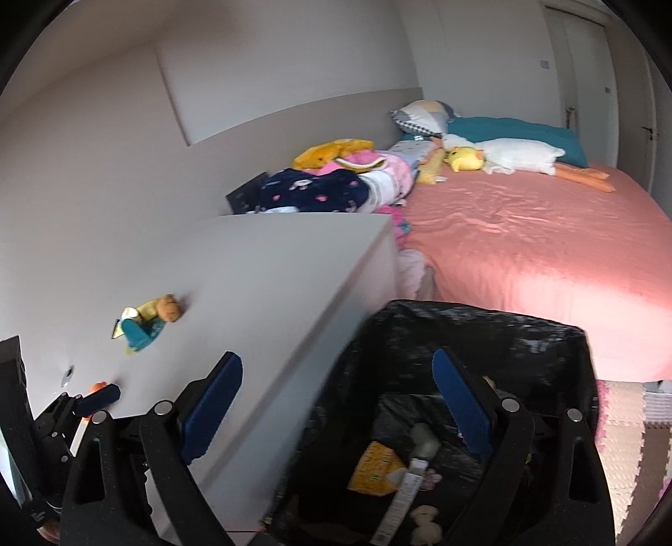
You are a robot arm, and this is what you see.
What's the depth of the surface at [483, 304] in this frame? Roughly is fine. Depth: 69 cm.
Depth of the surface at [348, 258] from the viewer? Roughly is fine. 33 cm, roughly.
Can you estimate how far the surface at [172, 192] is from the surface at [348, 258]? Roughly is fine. About 50 cm apart.
